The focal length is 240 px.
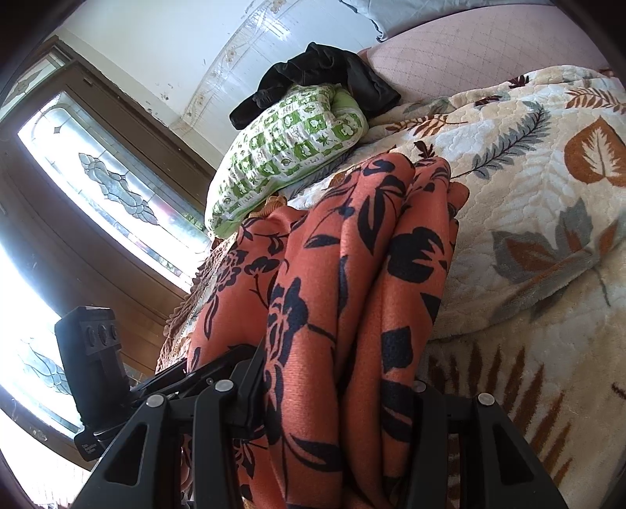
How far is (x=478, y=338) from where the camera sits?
139 mm

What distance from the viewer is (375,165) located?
10.5 centimetres

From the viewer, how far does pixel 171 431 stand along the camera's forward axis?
59 mm

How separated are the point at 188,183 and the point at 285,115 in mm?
811

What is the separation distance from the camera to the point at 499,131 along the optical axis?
8.56 inches

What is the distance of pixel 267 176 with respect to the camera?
1.637 ft

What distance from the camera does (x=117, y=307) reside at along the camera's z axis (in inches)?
28.26

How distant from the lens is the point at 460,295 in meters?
0.17

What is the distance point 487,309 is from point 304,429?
15.0 centimetres

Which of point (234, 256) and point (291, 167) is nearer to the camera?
point (234, 256)

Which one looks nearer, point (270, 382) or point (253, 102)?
point (270, 382)

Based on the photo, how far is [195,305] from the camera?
0.56 m

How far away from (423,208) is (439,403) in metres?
0.08

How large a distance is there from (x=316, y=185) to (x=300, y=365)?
0.45 meters

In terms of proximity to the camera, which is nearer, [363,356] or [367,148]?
[363,356]

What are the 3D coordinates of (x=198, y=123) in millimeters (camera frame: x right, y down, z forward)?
(-609, -780, 942)

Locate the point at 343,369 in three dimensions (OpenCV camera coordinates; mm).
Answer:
(8, 29, 70)
